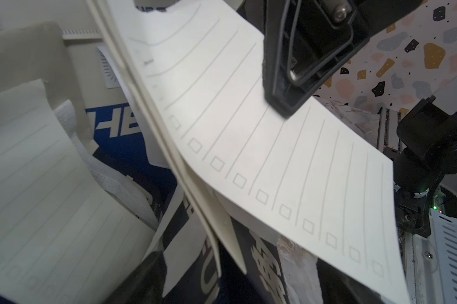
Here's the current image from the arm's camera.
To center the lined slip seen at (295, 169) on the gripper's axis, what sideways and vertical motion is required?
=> 2.3 cm right and 4.2 cm up
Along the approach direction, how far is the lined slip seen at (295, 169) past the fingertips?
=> 0.9 cm
